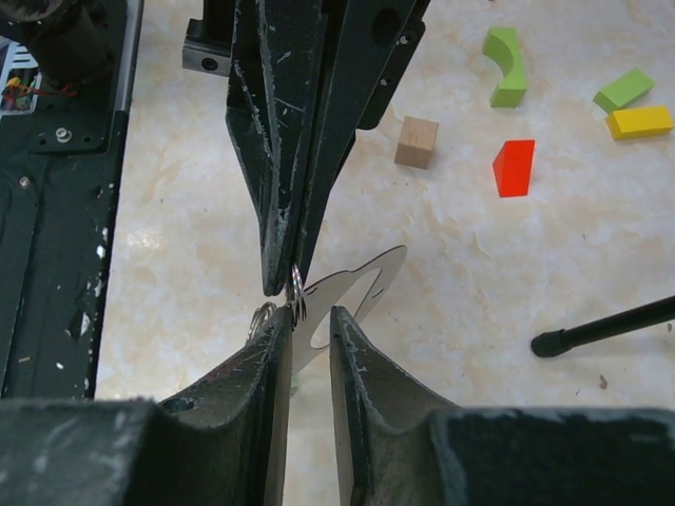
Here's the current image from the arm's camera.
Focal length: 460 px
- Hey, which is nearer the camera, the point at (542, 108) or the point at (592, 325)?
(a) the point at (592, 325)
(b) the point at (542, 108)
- (a)
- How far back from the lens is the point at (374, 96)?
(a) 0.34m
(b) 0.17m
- (b)
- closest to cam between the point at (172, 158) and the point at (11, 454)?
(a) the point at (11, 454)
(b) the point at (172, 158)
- (a)
